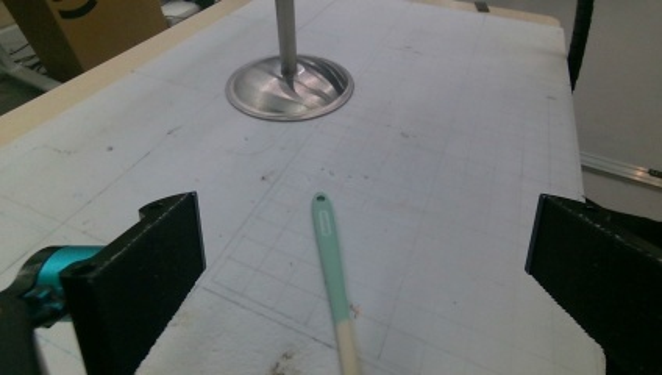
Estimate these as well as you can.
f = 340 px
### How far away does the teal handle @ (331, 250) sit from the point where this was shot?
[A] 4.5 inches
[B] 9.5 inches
[B]

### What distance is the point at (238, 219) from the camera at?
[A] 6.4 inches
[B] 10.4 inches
[B]

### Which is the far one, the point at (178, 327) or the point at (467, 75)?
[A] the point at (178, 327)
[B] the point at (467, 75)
[B]

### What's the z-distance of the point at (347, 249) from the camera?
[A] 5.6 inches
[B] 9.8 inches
[B]

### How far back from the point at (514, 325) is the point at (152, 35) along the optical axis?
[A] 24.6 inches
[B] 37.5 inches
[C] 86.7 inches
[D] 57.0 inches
[D]

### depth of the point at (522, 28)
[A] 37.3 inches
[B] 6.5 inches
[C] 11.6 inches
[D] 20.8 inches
[D]

